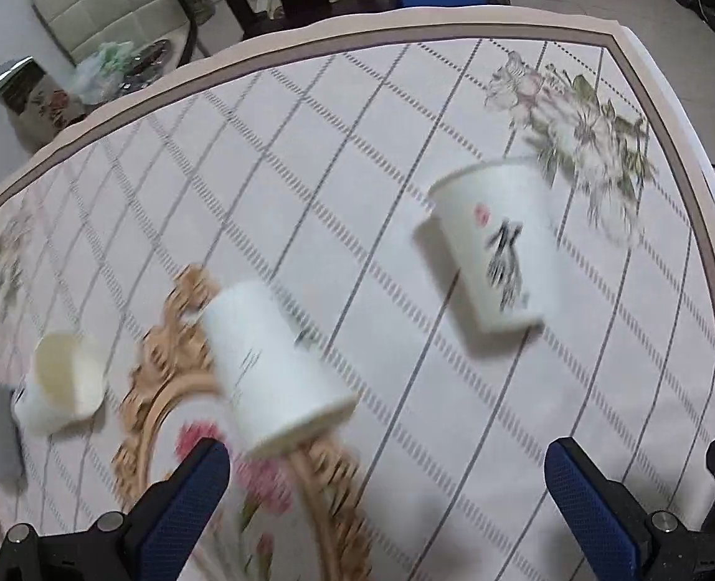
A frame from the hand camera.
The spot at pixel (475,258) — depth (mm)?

197 mm

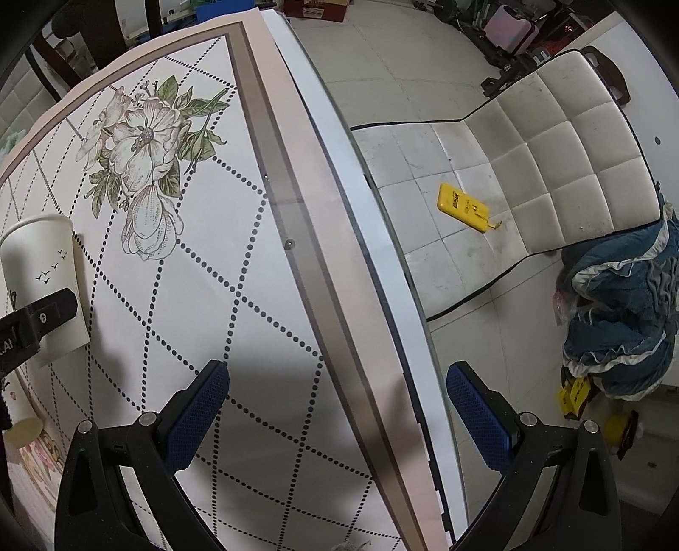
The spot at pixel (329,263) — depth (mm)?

159 mm

